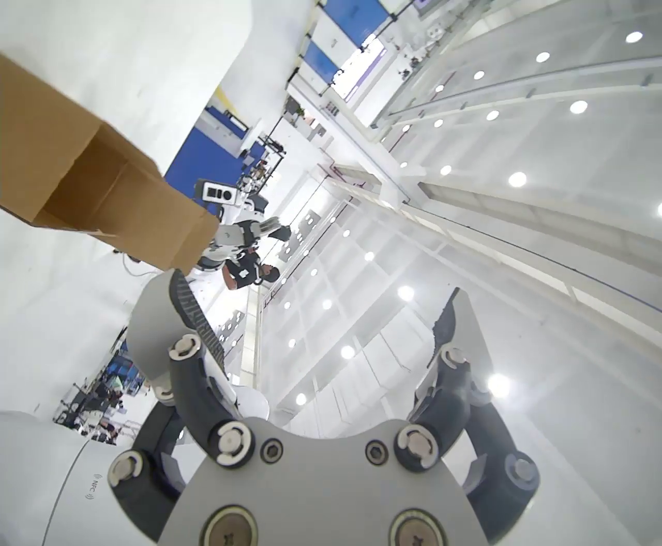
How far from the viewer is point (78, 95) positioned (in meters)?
0.213

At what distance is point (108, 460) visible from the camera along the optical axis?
39.6 cm

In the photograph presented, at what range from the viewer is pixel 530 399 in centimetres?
332.8

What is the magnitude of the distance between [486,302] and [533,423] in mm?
1939

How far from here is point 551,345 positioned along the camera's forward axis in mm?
3427

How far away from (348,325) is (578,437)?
451.0 cm

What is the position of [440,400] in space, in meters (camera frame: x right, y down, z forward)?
(0.035, 0.036, 0.072)

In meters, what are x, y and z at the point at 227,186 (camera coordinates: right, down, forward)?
(-0.172, -0.168, 0.441)

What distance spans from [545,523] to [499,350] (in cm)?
227.5

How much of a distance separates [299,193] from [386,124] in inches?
121.61

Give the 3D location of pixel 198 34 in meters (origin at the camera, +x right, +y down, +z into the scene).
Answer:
(-0.179, -0.355, 0.330)

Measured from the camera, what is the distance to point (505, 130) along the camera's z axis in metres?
4.374

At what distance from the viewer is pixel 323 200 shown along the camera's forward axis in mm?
8153

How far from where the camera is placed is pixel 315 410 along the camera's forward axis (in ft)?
19.988

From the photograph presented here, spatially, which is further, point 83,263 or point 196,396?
point 83,263

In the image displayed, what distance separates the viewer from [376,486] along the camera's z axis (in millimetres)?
52

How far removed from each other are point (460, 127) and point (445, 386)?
275.57 inches

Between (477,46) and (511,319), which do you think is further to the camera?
(477,46)

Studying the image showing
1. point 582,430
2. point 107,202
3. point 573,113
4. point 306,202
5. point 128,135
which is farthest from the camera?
point 306,202

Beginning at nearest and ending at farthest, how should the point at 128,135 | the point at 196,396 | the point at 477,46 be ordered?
the point at 196,396
the point at 128,135
the point at 477,46

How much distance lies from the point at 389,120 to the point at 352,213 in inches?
110.95

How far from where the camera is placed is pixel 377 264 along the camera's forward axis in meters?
6.686
